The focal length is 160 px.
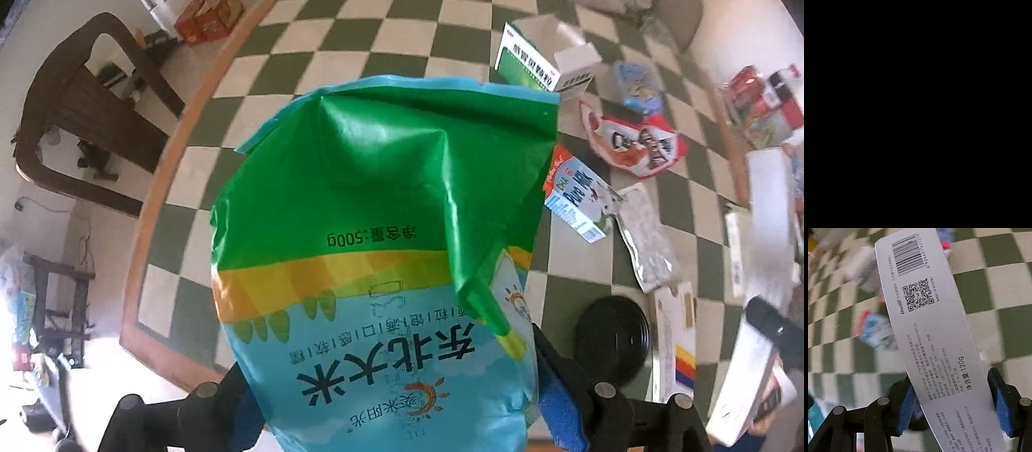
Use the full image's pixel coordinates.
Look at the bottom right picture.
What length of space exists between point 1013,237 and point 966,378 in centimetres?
30.0

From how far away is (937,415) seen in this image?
101mm

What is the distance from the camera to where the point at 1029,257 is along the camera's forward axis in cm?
21.0

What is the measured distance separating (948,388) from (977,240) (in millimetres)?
292

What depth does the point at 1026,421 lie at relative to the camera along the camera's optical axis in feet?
0.18

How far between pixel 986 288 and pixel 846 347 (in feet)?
1.05

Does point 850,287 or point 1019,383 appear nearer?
point 1019,383

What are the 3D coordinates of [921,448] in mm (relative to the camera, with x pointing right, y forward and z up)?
(-8, 242, -196)

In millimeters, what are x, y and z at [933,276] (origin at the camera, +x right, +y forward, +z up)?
(7, 96, 40)

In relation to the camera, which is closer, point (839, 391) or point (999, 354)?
point (999, 354)

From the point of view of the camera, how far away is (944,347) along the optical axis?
97 millimetres

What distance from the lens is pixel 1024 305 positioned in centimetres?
20.6

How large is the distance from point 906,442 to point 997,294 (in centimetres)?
30.8

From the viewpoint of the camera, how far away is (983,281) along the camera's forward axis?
239mm

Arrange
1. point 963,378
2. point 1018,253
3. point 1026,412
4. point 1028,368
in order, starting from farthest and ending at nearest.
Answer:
point 1018,253 > point 1028,368 > point 963,378 > point 1026,412

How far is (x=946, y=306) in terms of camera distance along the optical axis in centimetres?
9.5

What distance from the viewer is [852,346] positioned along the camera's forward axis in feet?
1.11
